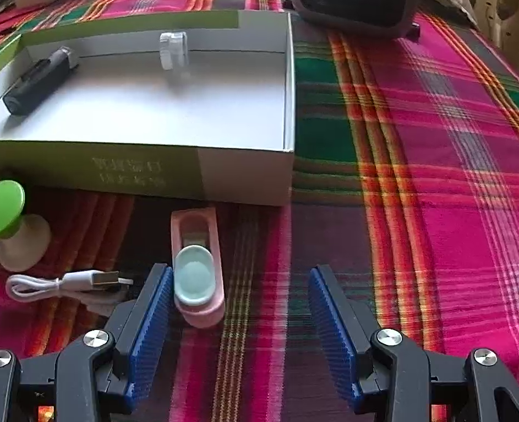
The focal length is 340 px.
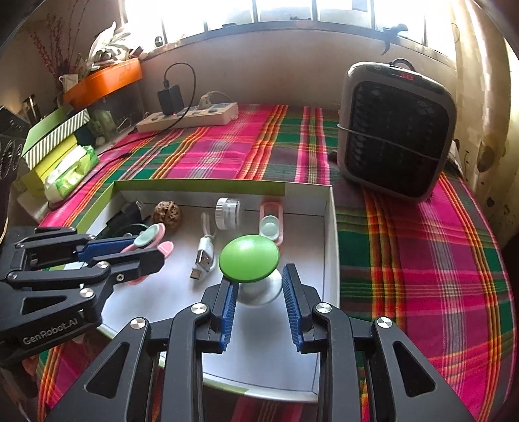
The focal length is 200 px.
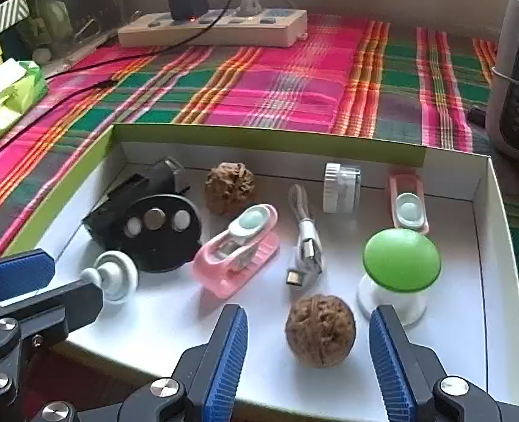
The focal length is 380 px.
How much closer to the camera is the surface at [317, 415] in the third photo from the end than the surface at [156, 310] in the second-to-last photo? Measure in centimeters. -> 2.1
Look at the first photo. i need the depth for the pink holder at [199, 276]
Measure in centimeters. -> 11.7
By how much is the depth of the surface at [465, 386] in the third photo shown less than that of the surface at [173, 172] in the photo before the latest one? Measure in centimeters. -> 18.5
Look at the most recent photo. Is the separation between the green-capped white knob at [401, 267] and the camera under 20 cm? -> yes
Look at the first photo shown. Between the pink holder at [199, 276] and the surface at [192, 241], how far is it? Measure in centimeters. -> 2.1
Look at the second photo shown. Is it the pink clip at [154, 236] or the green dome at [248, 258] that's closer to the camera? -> green dome
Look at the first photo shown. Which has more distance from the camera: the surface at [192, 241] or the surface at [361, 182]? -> surface at [361, 182]
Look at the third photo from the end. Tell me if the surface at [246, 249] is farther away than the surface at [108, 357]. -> yes
